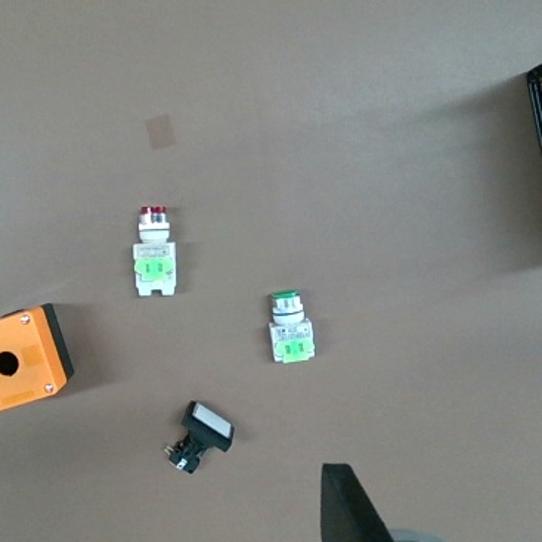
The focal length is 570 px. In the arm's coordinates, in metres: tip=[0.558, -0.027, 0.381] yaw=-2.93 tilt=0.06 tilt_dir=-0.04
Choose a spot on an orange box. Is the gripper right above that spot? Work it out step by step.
Orange box: at (18, 364)
Spot straight below the gripper: (203, 297)
Offset right in the image ≈ -0.165 m
Offset up in the image ≈ -0.051 m
Image right, in the arm's axes = (cos(yaw), sin(yaw)) = (cos(-2.93), sin(-2.93)) = (-0.978, -0.210)
Image up, in the arm's axes = (-sin(yaw), cos(yaw)) = (0.210, -0.978)
Move = offset right × image right + offset up × image up = -0.165 × (-0.978, -0.210) + (-0.051) × (0.210, -0.978) = (0.151, 0.085) m
New position = tip + move = (0.558, -0.027) + (0.151, 0.085) = (0.709, 0.058) m
Length of the move = √(0.151² + 0.085²) = 0.173 m
Lined up (within 0.02 m)? 0.173 ≥ 0.02, so no
